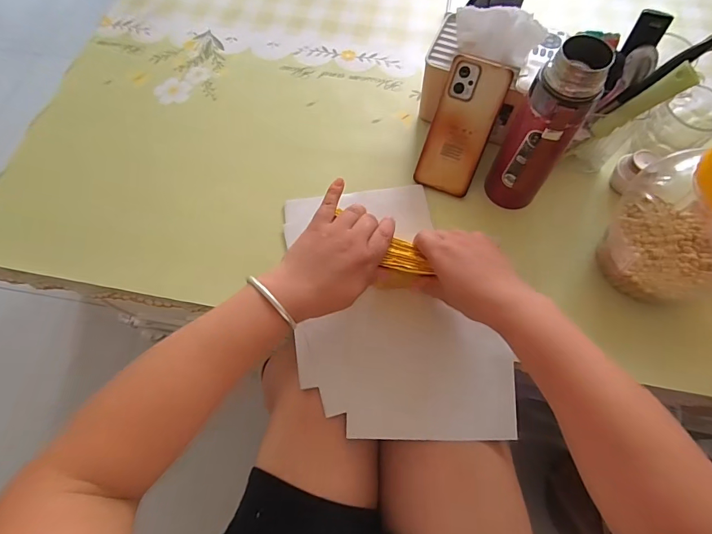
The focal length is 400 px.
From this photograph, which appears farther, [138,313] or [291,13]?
[138,313]

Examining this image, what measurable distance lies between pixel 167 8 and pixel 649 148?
80.8 centimetres

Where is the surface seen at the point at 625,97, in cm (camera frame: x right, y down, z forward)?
(32.7, -20.5, 47.2)

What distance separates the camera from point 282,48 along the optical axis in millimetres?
666

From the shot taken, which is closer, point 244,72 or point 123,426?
point 123,426

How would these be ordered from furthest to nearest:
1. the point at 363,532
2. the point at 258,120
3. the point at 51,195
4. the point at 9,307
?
1. the point at 9,307
2. the point at 258,120
3. the point at 51,195
4. the point at 363,532

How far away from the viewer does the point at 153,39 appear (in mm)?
681

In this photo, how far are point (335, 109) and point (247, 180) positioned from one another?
174 millimetres

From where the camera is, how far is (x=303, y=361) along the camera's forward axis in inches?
18.30

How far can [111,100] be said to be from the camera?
0.60 metres

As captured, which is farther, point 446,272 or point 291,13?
point 291,13

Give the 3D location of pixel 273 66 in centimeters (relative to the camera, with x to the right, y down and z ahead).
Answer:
(-13.4, -32.7, 64.9)

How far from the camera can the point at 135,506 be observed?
324 mm

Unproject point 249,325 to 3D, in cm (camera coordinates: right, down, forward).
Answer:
(-9.4, 5.1, 35.7)

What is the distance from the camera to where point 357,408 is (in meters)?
0.45

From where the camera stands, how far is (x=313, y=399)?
45.4 centimetres

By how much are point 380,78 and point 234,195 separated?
11.67 inches

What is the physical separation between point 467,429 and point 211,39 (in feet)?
2.34

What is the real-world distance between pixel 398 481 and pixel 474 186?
0.38 m

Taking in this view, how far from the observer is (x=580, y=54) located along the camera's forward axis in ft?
1.15

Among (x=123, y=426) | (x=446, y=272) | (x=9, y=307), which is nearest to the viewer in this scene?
(x=123, y=426)

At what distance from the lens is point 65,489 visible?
10.62 inches

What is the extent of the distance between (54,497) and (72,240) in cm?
37.7
